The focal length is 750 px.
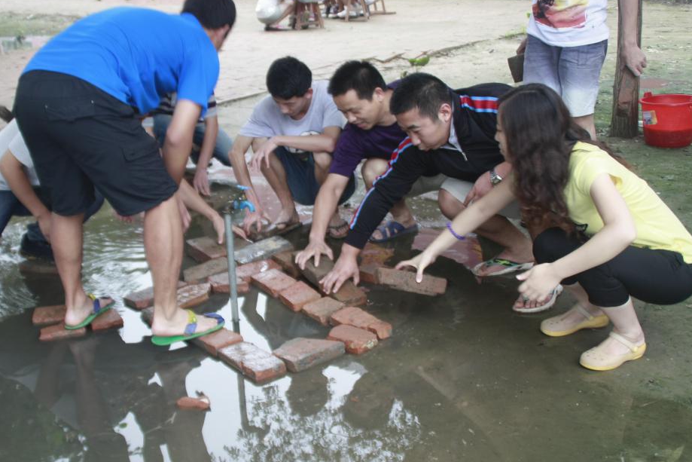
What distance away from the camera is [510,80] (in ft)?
25.9

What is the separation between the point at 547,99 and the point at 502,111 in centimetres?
17

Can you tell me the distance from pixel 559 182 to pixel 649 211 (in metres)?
0.41

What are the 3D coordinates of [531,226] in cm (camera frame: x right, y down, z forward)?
(78, -2, 321)

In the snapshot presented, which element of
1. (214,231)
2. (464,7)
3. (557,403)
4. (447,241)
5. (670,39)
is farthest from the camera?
(464,7)

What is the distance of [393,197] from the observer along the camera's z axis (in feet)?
12.2

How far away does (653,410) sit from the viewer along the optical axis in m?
2.72

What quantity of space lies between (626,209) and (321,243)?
64.1 inches

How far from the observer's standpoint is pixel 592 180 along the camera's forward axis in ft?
9.04

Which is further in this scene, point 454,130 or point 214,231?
point 214,231

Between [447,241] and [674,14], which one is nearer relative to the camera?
[447,241]

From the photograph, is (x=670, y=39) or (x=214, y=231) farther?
(x=670, y=39)

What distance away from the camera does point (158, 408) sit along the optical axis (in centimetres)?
285

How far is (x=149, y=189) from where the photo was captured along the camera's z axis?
3031 mm

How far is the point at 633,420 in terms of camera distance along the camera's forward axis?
105 inches

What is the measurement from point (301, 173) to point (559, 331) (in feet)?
6.25

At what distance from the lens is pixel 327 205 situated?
3.98 m

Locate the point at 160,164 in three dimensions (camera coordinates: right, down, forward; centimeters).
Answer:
(-76, -27, 308)

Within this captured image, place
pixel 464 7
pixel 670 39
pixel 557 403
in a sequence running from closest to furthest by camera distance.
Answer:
pixel 557 403 → pixel 670 39 → pixel 464 7

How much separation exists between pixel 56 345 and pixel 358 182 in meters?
2.69

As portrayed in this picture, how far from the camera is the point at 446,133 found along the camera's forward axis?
11.5ft

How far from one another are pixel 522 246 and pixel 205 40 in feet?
6.10

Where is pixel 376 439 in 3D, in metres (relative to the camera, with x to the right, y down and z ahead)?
(0.11, 0.73, 2.64)
